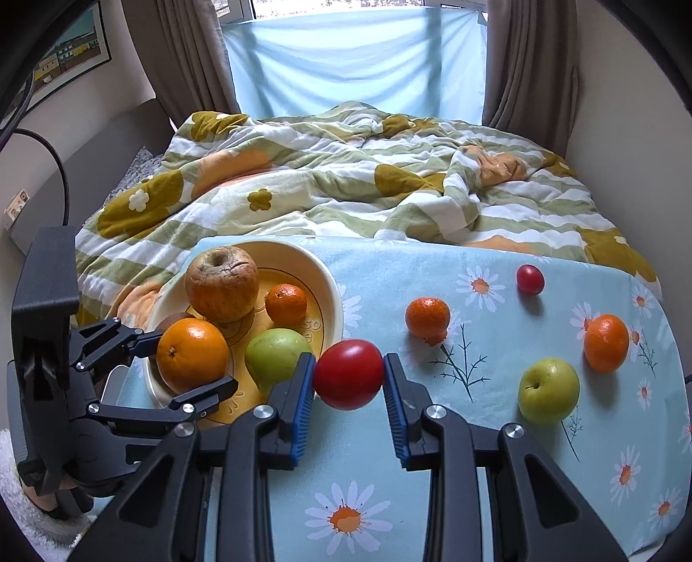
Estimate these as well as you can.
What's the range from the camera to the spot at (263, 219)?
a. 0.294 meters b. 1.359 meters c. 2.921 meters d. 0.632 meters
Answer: d. 0.632 meters
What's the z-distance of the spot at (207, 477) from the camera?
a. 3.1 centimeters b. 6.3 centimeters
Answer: b. 6.3 centimeters
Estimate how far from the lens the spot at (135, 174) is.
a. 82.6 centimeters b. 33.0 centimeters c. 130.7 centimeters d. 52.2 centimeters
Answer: a. 82.6 centimeters
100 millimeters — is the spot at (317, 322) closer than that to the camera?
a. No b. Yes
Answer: a. No
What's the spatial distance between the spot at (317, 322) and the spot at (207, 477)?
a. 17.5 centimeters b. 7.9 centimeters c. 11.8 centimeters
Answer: a. 17.5 centimeters
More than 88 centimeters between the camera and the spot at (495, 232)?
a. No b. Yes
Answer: a. No
